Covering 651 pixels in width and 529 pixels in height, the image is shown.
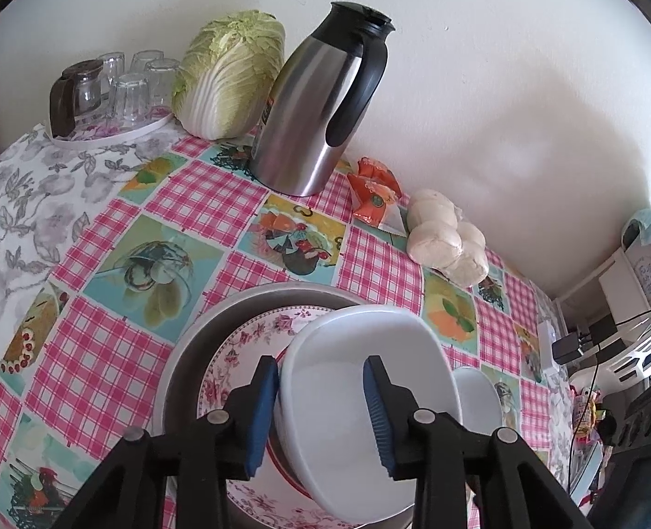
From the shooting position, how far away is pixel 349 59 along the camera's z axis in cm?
25.6

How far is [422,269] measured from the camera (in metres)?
0.41

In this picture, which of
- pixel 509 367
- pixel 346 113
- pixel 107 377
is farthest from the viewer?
pixel 509 367

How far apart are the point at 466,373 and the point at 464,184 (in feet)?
1.34

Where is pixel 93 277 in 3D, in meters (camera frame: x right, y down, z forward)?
(-0.228, 0.007, 0.211)

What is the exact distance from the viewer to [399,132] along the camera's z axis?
1.579ft

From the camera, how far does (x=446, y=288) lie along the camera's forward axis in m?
0.41

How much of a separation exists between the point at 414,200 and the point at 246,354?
36.4 cm

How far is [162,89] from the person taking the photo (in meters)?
0.34

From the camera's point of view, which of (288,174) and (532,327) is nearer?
(288,174)

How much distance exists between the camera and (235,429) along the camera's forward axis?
7.0 centimetres

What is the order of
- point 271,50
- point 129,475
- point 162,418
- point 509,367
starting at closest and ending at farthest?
point 129,475, point 162,418, point 271,50, point 509,367

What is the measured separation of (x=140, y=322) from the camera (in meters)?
0.21

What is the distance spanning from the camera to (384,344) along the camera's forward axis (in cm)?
16.3

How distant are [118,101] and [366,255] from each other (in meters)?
0.44

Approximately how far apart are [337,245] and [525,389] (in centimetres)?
40.9

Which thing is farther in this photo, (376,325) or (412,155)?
(412,155)

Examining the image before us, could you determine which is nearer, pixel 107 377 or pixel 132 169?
pixel 107 377

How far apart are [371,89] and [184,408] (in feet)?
1.00

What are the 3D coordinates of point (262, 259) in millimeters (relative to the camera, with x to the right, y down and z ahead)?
(-68, -6, 306)

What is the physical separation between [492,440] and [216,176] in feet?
1.29

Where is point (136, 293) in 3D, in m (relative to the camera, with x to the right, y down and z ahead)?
(-0.179, 0.023, 0.226)

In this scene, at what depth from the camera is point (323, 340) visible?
5.68 inches
